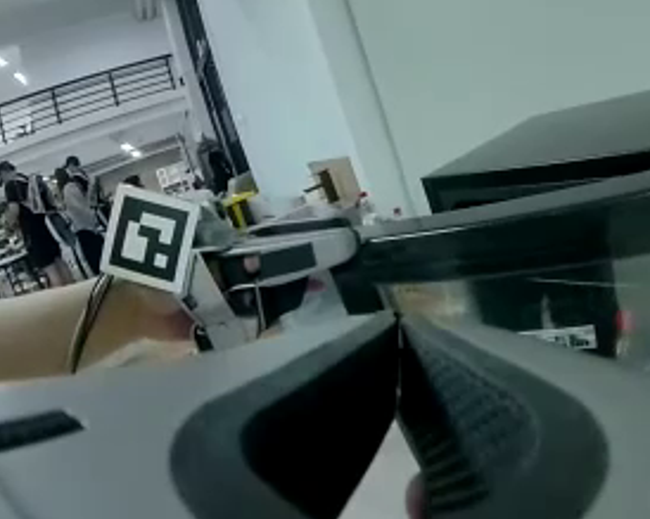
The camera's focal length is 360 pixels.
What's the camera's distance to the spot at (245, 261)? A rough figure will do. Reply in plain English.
Approximately 0.3 meters.
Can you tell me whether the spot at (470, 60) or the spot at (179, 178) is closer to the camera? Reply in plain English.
The spot at (470, 60) is closer.
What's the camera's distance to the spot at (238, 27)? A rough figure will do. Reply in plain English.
Somewhere near 2.3 meters.
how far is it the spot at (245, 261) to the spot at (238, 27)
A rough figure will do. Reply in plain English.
I get 2.7 meters.
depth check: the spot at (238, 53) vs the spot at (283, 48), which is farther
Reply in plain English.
That would be the spot at (238, 53).
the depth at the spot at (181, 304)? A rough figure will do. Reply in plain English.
Maybe 0.3 meters.
